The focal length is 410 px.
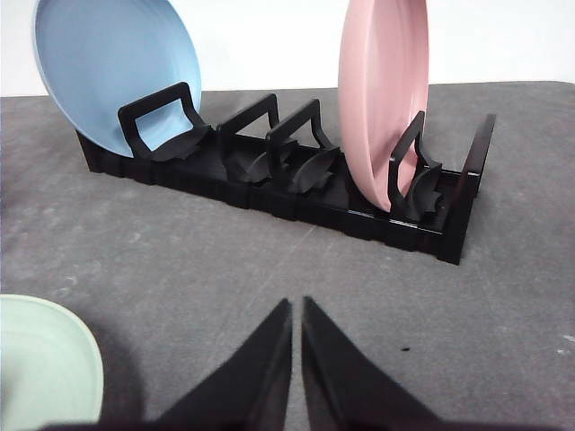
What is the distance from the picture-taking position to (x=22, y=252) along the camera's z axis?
13.53 inches

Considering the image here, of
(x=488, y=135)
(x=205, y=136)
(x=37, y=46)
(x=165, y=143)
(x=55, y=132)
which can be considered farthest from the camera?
(x=55, y=132)

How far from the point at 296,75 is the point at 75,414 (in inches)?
23.43

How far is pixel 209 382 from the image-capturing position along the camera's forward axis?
7.8cm

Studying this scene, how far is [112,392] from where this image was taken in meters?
0.234

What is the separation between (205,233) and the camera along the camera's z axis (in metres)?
0.358

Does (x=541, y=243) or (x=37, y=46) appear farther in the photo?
(x=37, y=46)

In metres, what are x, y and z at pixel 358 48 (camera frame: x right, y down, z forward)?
(0.038, -0.101, 0.247)

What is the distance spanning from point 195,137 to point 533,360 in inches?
15.63

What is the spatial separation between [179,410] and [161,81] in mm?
481

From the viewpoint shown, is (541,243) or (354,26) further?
(541,243)

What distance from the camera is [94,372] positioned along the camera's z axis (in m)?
0.219

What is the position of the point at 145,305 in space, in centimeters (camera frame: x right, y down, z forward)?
(-10.7, 6.5, 28.9)

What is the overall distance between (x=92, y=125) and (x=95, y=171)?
0.072m

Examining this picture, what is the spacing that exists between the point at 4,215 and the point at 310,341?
0.411 meters

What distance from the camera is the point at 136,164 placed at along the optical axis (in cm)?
43.1

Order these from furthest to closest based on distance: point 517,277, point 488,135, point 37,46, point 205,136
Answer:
1. point 205,136
2. point 37,46
3. point 488,135
4. point 517,277

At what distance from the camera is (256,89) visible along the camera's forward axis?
702mm

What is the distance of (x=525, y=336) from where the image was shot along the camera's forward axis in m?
0.257

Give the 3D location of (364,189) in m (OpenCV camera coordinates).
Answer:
(0.051, -0.019, 0.298)

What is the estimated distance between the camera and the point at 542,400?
22.1 cm

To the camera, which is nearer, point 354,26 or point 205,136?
point 354,26

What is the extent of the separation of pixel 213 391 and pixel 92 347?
190 mm
